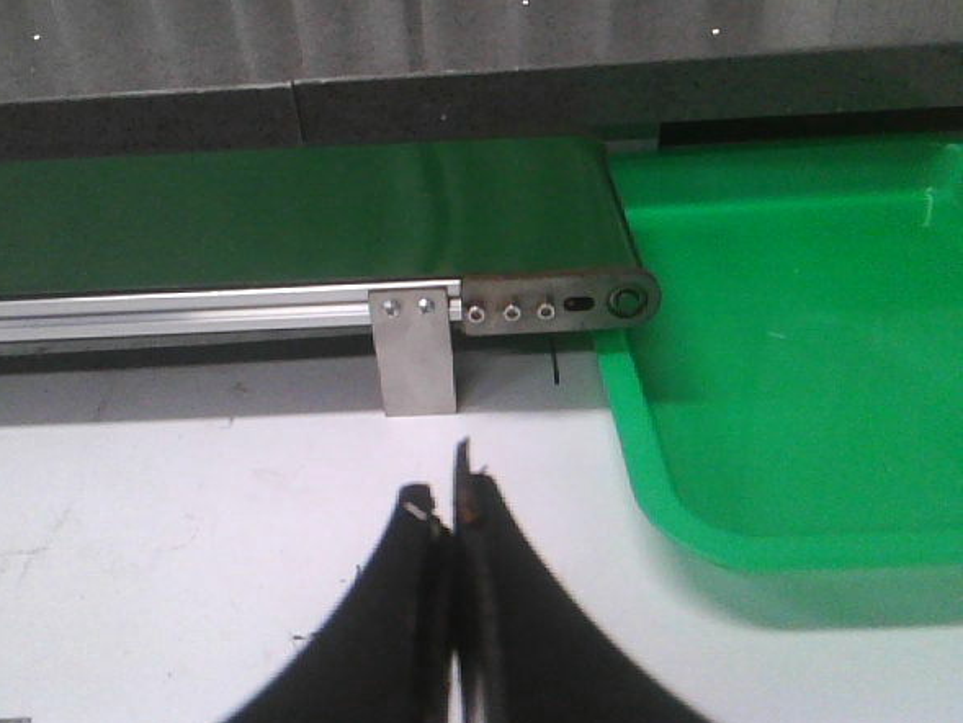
To be level with the green tray at 787,401, the gripper must still advance 22.4 cm.
Compared with the jaws, the green tray at 787,401 is off to the right.
